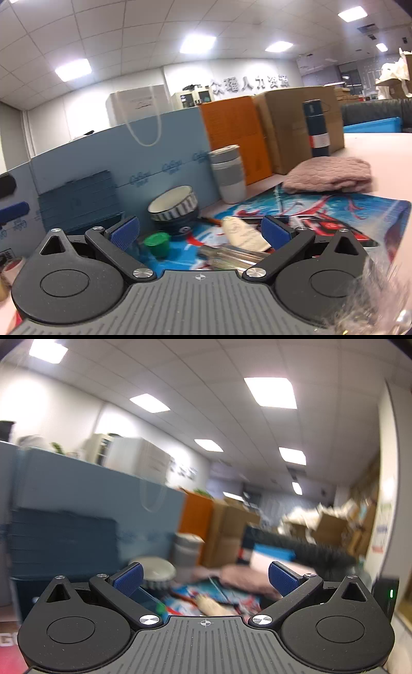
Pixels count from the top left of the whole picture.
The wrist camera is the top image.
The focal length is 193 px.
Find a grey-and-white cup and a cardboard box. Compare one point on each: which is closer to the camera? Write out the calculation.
Grey-and-white cup: pixel (228, 175), depth ≈ 48.4 cm
Cardboard box: pixel (296, 123), depth ≈ 57.9 cm
Comparison: 48.4 < 57.9
Closer: grey-and-white cup
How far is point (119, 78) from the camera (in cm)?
363.6
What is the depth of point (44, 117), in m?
3.102
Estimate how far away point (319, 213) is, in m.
0.320
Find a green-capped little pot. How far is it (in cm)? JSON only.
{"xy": [157, 244], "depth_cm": 32.6}
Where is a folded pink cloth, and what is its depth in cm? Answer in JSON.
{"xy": [330, 175], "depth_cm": 37.1}
